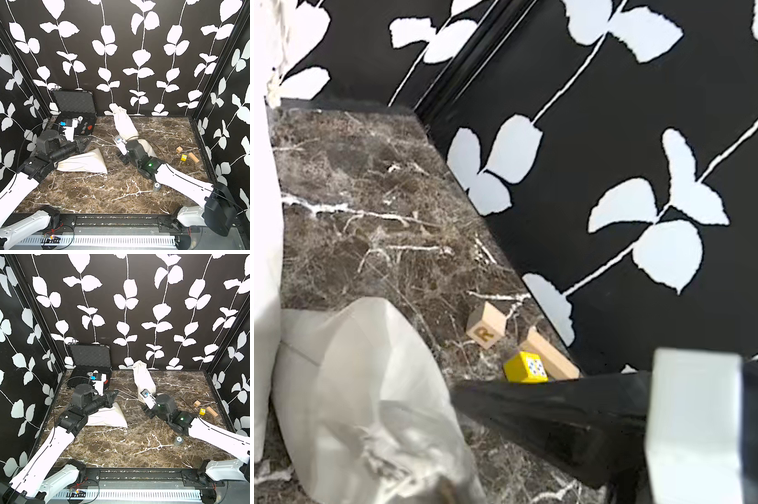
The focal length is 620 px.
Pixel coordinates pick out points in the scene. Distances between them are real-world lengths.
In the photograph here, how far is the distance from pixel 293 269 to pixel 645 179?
0.467 metres

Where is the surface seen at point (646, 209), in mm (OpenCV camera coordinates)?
(160, -51, 841)

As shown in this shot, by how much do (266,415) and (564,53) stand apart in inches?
24.63

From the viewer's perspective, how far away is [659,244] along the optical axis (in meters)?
0.838

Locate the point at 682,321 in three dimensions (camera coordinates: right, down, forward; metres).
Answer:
(0.199, 0.078, 0.834)

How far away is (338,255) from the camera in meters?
0.619

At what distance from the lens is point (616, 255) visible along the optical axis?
866 millimetres

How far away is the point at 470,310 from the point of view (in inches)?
28.56

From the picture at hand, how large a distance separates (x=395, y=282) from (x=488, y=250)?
7.91 inches

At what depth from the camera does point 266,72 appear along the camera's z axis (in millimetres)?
310

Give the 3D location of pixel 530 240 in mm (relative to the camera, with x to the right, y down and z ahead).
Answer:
(25, -16, 929)

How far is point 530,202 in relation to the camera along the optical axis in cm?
92.3

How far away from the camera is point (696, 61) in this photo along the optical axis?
2.608 feet

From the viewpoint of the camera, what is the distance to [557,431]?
281 millimetres

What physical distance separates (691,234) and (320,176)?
0.446 m

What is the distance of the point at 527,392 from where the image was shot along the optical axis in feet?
0.865
